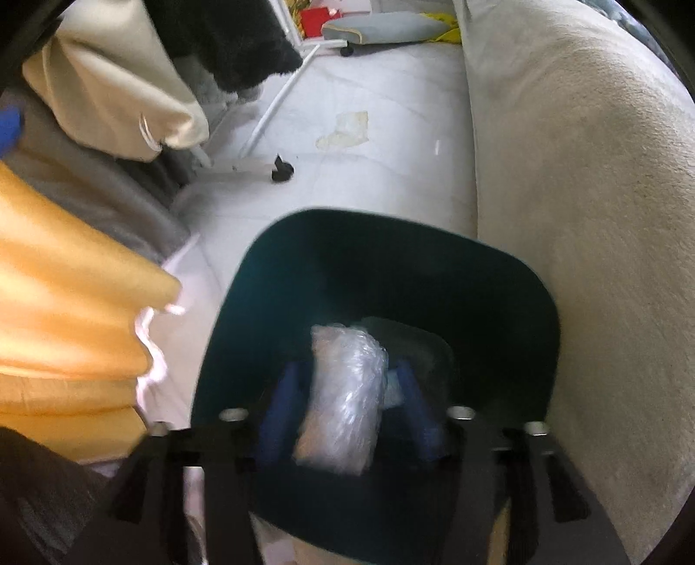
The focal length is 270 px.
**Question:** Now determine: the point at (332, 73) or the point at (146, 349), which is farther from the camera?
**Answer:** the point at (332, 73)

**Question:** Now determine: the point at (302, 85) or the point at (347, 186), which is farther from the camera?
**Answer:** the point at (302, 85)

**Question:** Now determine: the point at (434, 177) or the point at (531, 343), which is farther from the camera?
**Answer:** the point at (434, 177)

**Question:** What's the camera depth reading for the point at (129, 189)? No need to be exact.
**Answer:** roughly 339 mm

